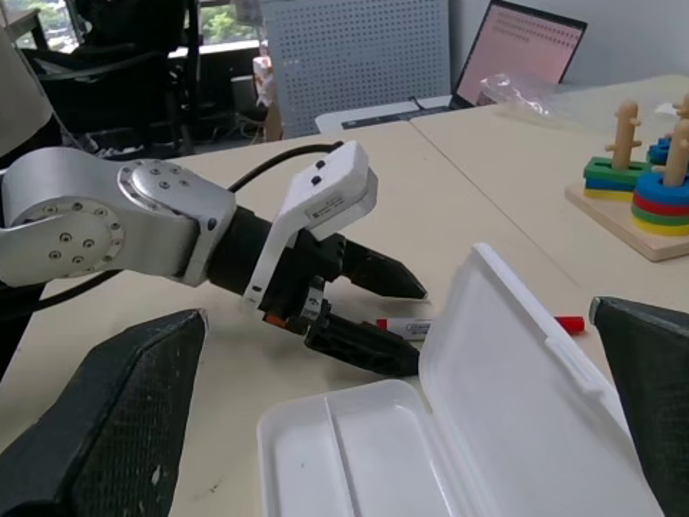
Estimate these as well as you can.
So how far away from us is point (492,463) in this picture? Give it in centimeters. 25.0 cm.
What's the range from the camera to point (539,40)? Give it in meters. 1.045 m.
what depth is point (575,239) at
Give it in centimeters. 46.7 cm.
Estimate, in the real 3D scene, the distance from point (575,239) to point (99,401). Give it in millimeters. 459 mm.
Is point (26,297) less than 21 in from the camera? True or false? True.
